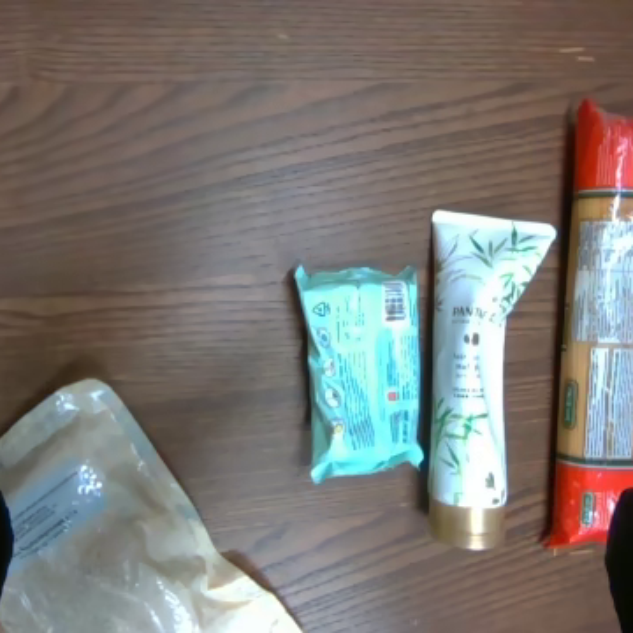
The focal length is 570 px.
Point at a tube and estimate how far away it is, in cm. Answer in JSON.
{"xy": [491, 248], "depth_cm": 35.8}
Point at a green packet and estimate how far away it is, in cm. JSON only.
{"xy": [357, 299], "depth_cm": 34.6}
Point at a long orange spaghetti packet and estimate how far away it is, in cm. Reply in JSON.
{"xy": [632, 150], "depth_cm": 36.9}
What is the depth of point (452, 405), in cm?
34.7
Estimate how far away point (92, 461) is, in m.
0.321
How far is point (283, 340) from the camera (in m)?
0.364
